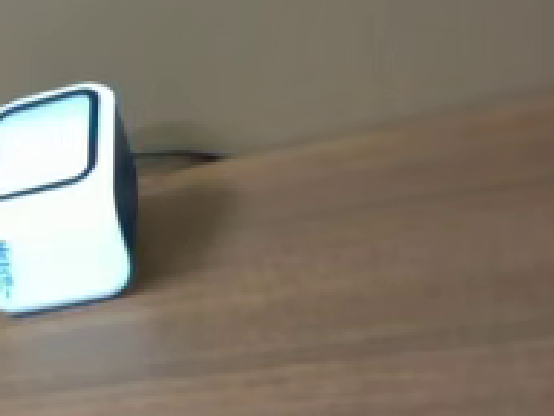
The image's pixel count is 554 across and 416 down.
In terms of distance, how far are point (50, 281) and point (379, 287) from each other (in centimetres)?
17.4

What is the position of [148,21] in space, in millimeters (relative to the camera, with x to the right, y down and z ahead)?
(-83, -120, 601)

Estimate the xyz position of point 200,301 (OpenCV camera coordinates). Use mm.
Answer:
(-41, 49, 498)

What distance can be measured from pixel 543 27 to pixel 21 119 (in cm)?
31.4

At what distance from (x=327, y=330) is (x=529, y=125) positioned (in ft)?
0.69

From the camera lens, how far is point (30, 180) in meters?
0.52

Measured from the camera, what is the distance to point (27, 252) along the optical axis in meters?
0.50

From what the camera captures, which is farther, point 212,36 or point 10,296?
point 212,36

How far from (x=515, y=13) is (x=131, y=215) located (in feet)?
0.84

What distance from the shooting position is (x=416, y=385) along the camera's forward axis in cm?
40.6

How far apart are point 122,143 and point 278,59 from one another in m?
0.12

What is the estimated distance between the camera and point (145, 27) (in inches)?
23.73

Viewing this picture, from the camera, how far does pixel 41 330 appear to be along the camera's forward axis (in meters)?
0.50

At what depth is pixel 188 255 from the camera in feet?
1.78

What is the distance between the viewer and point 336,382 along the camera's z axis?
16.41 inches

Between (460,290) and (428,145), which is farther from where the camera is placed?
(428,145)

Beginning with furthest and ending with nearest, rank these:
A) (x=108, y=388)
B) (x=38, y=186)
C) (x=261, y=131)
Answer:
(x=261, y=131) > (x=38, y=186) > (x=108, y=388)

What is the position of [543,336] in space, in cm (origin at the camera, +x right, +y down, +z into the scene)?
(10.4, 5.2, 41.9)

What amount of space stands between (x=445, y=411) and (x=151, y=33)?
321 mm

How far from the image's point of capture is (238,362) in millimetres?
442

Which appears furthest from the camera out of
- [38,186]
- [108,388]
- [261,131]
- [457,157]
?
[261,131]

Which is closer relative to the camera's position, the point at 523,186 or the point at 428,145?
the point at 523,186

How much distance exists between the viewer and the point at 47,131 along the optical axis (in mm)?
545
